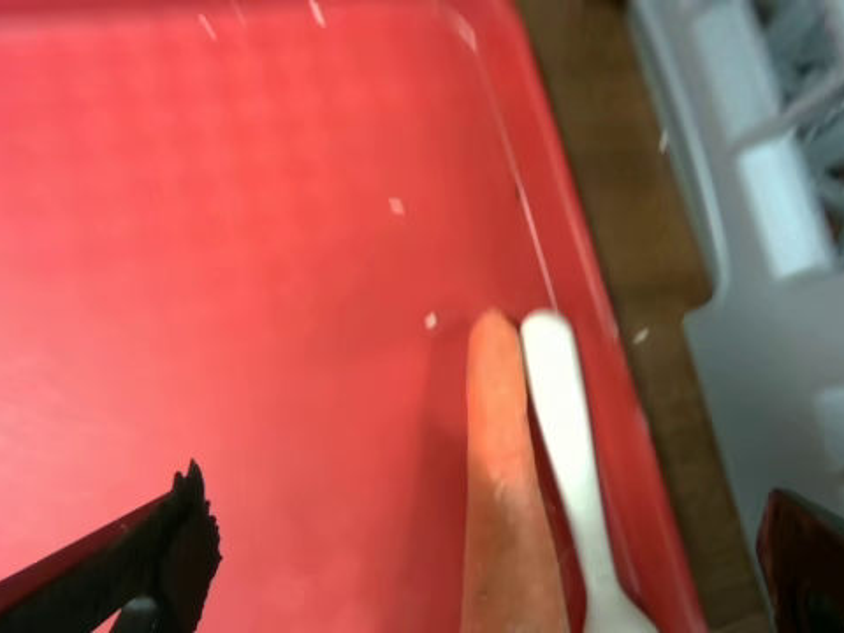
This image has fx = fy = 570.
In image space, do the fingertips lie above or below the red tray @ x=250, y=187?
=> below
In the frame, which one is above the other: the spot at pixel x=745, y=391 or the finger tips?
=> the spot at pixel x=745, y=391
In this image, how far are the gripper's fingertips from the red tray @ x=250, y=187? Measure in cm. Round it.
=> about 15 cm
